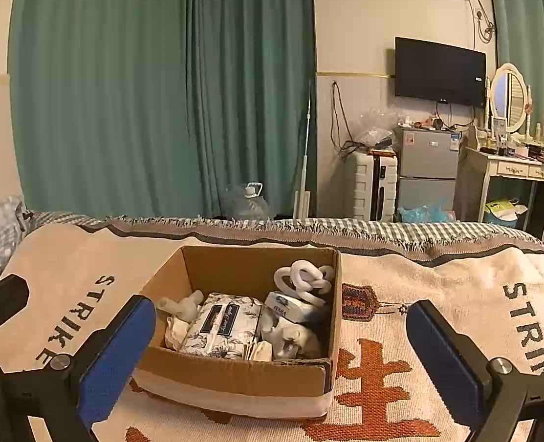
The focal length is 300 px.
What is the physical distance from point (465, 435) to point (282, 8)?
2.410m

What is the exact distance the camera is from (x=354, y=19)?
5.685 feet

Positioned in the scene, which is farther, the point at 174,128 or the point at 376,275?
the point at 174,128

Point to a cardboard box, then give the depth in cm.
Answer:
(234, 377), 23.0 cm

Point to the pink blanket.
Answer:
(454, 324)

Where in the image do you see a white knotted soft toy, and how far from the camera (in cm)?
(305, 277), 34.5 cm

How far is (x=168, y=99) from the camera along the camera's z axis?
1766mm

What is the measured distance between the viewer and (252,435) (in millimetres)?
249

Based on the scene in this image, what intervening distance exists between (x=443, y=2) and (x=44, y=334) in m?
2.704

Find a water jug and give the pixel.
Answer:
(249,199)

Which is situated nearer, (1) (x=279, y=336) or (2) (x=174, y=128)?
(1) (x=279, y=336)

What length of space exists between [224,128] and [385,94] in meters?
1.219

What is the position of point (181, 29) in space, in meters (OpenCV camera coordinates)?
(-0.665, -1.369, 1.782)

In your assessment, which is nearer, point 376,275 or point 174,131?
point 376,275

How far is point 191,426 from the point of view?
26.1 centimetres

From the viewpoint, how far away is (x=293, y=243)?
1.893ft

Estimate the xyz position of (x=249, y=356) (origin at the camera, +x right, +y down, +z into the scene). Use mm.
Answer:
(-24, 139, 287)

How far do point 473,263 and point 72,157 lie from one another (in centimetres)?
137.8

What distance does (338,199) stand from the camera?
220.5 centimetres

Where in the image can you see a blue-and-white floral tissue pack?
(224, 324)

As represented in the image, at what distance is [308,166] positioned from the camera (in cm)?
218.0

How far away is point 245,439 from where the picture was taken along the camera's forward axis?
0.803 feet

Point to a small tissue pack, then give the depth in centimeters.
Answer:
[288,306], 32.3 centimeters
